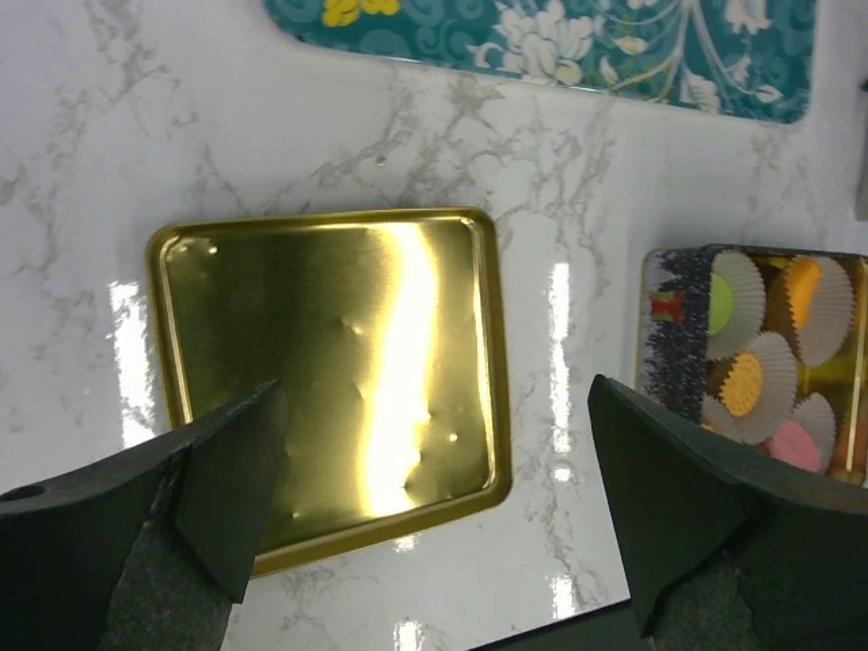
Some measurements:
Of the gripper's left or right sides in the wrist camera view, which one has the pink cookie? right
Right or left: which direction should I push the pink cookie to widen its gap from the photo's centre line? right
